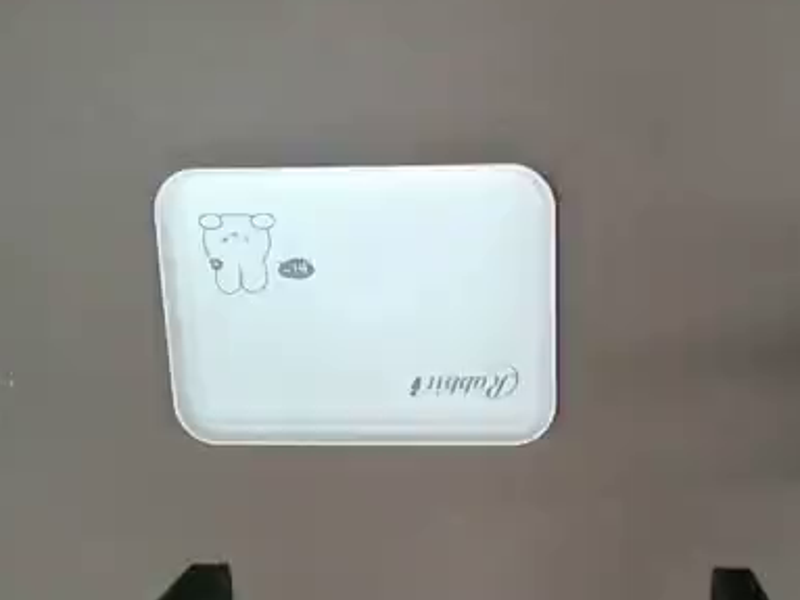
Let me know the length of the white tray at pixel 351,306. 31.1 cm
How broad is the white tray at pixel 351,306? 22.0 cm
